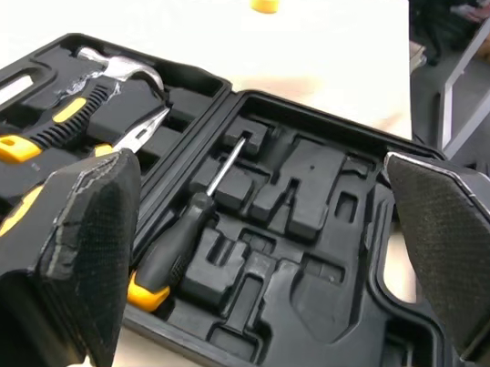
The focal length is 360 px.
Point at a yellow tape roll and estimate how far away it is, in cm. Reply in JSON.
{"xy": [263, 0], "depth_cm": 55.4}
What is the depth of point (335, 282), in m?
0.222
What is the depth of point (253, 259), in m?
0.226
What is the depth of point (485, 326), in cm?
6.3
